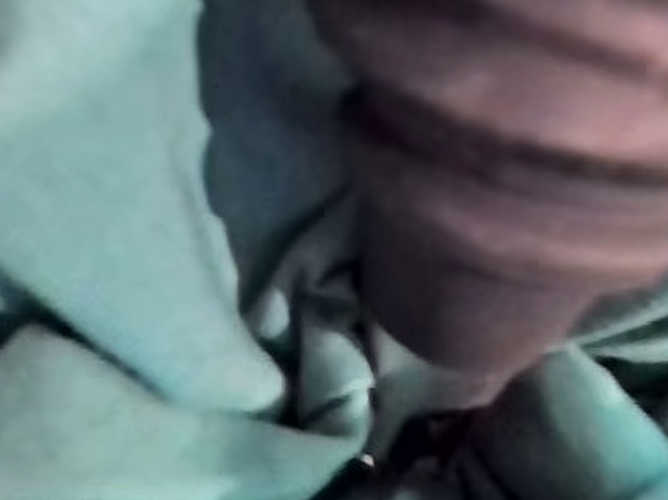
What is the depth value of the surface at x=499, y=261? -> Around 6.1cm.
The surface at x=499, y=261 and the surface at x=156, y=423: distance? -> Best guess: 4.8cm.
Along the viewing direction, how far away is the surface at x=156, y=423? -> It's roughly 6.5cm from the lens.
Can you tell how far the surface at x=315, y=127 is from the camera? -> About 6.9cm from the camera.
